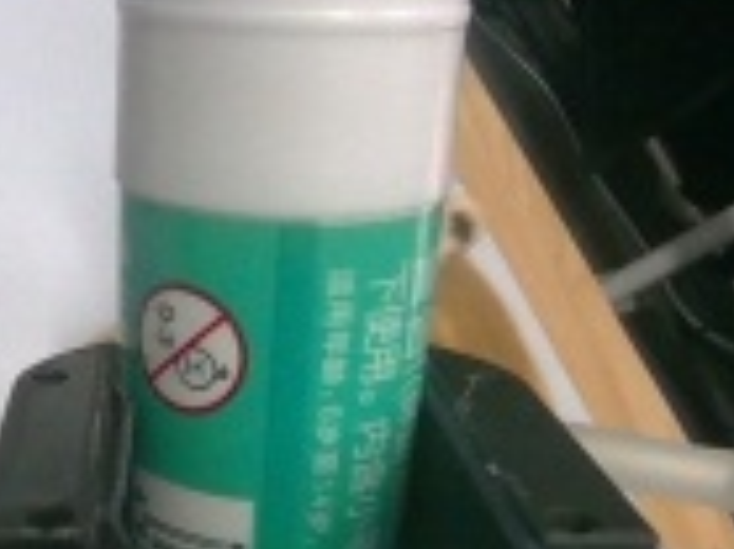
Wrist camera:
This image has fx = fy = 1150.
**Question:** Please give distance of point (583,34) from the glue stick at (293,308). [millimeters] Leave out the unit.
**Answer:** 2051

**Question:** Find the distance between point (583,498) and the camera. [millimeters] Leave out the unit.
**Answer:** 81

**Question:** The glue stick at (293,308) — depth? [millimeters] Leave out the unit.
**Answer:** 83

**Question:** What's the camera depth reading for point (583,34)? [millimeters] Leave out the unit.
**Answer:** 2064

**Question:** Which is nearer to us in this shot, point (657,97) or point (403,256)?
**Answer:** point (403,256)

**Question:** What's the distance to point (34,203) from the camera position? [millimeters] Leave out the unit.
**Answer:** 278

